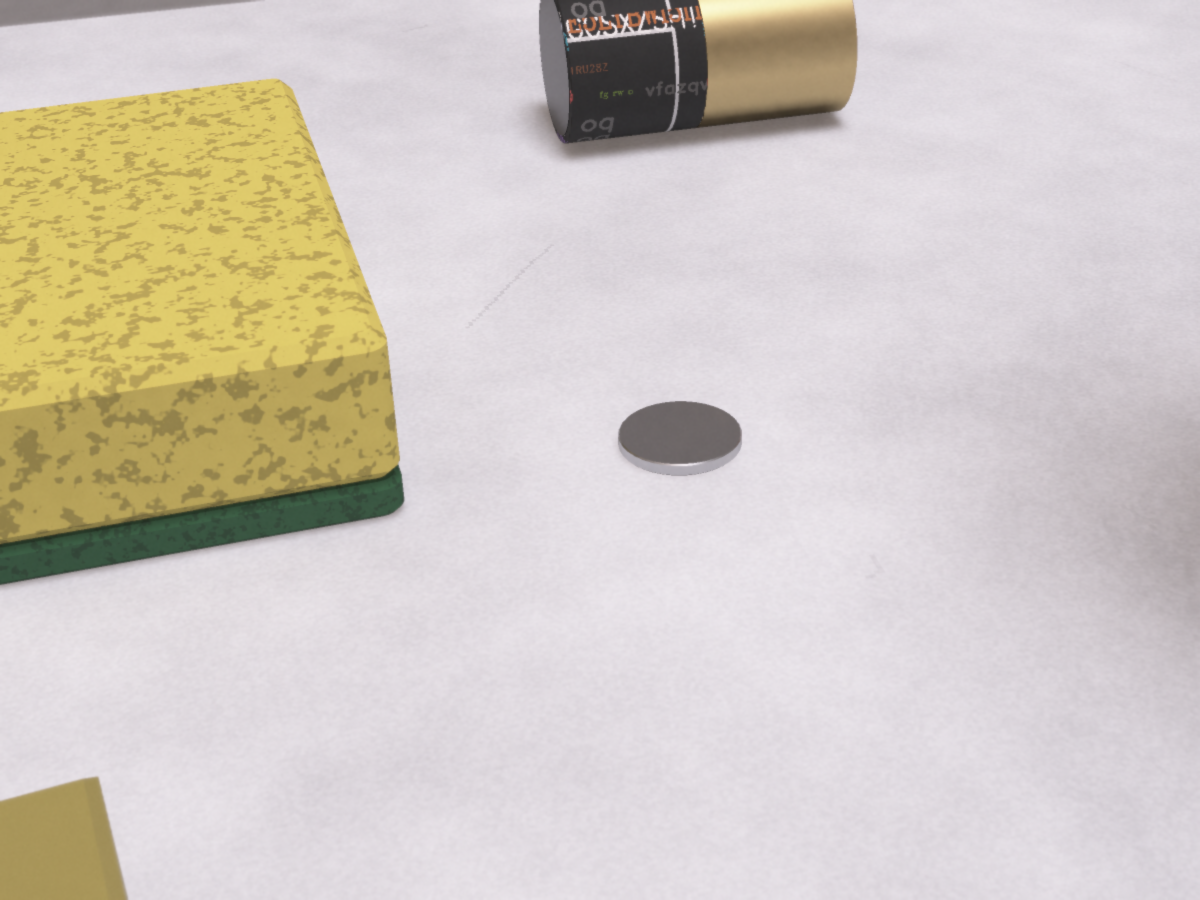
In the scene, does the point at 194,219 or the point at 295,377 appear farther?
the point at 194,219

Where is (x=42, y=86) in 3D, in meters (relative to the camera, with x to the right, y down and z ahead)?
(-0.131, -0.086, 0.416)

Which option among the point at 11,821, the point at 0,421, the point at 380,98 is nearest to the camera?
the point at 11,821

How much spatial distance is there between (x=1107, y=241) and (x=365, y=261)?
0.14 meters

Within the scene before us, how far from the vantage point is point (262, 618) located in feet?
0.78

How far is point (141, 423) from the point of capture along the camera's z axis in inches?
9.33

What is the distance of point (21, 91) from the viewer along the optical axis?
1.356 feet

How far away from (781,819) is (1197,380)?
0.400 ft

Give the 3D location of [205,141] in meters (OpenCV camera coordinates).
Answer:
(-0.068, -0.053, 0.303)

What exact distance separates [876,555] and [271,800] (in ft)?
0.29

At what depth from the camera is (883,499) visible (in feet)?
0.84

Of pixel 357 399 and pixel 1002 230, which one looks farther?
pixel 1002 230

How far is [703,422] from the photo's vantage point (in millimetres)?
272

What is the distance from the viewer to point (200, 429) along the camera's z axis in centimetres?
24.0

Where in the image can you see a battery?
(692,63)

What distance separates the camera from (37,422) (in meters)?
0.23

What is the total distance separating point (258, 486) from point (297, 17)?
23.9 centimetres

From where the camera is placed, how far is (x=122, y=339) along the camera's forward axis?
0.24m
